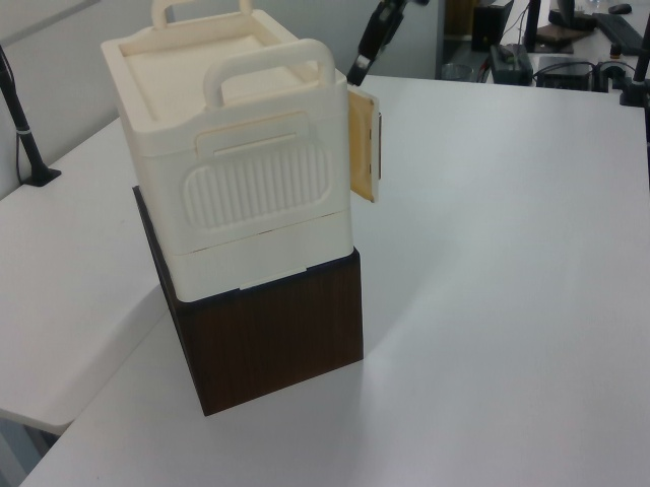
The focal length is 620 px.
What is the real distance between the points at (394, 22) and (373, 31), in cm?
4.1
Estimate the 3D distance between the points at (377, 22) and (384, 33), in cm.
1.6
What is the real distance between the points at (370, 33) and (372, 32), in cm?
0.3
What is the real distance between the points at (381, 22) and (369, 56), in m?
0.062
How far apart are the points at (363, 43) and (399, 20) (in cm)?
5.5
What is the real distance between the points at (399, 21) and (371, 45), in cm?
4.7
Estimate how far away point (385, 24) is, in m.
0.766
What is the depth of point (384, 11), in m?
0.771
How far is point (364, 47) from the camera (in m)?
0.808
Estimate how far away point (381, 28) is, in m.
0.772
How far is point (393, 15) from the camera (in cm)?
78.3
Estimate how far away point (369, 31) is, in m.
0.784
